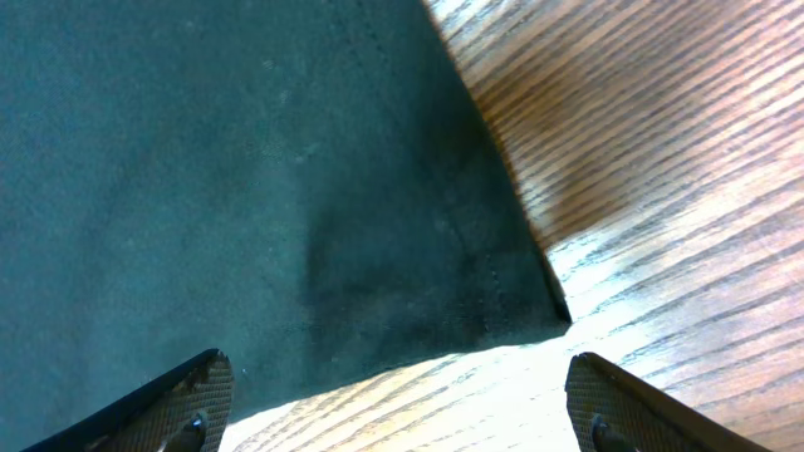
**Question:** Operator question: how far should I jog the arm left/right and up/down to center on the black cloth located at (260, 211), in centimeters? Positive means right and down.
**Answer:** [-4.6, -1.9]

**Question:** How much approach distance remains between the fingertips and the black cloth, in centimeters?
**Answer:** 5.3

